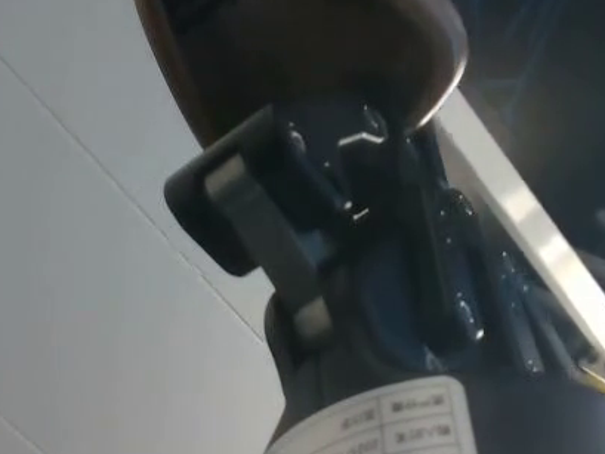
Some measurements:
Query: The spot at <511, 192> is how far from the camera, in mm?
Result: approx. 2051 millimetres
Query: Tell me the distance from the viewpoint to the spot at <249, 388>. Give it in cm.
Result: approx. 148.8 centimetres
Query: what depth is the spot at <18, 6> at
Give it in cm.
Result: approx. 111.9 centimetres
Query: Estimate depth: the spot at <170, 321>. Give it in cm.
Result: approx. 137.2 centimetres
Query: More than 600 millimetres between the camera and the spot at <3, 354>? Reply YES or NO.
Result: YES
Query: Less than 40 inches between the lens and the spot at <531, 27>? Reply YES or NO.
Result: NO
